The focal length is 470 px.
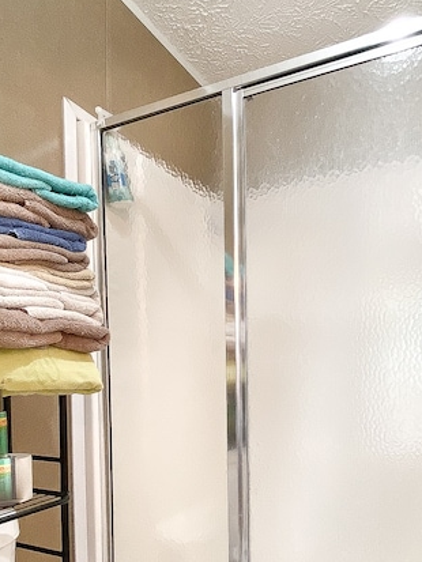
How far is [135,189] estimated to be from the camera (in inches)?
58.8

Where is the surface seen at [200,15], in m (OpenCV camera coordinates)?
(-0.02, -0.82, 1.80)

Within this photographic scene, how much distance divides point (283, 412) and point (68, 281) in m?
0.62

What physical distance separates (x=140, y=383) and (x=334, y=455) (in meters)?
0.60

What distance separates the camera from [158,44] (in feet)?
6.21

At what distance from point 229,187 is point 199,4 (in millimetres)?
729

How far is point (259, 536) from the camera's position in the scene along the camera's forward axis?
114 centimetres

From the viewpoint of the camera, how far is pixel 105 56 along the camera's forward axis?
64.2 inches

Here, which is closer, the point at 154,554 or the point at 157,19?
the point at 154,554

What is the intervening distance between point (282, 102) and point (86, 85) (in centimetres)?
58

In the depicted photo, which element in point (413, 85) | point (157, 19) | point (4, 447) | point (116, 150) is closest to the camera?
point (4, 447)

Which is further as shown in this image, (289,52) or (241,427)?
(289,52)

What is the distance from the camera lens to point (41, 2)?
1.43 meters

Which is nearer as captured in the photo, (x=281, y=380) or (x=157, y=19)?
(x=281, y=380)

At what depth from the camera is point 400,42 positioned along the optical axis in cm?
116

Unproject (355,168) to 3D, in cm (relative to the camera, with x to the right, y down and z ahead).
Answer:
(36, -25, 123)

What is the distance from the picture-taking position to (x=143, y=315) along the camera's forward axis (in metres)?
1.42

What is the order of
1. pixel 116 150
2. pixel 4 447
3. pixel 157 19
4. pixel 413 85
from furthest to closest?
pixel 157 19 → pixel 116 150 → pixel 413 85 → pixel 4 447

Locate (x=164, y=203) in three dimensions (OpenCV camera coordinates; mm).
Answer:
(-129, -198, 1463)

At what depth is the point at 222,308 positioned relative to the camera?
4.27 feet

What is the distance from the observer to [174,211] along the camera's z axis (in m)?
1.44

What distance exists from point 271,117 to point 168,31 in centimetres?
74

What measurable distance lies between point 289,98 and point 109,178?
21.7 inches
